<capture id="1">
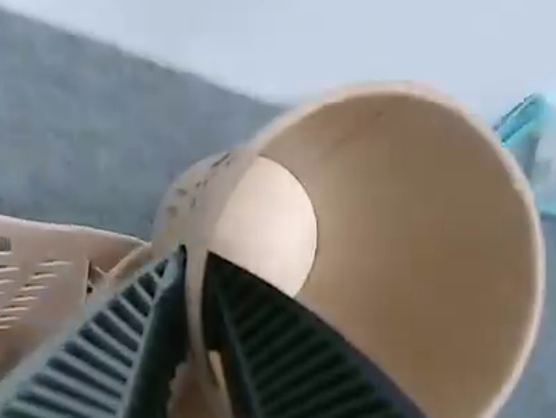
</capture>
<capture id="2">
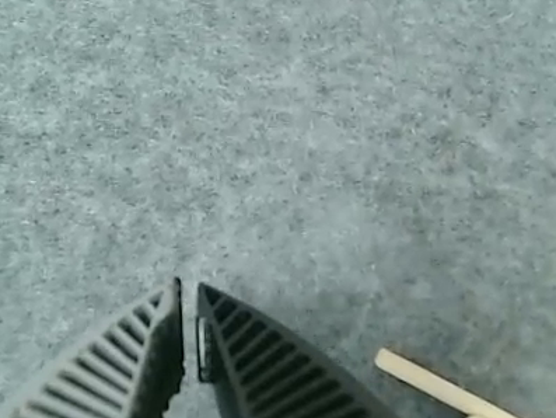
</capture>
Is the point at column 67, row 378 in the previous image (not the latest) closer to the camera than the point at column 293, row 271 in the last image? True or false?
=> true
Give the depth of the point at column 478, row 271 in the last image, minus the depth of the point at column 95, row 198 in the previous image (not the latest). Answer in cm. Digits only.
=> -22.6
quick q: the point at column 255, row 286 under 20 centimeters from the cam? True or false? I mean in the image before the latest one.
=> true
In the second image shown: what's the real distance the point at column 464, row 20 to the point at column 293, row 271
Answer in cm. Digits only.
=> 10.0
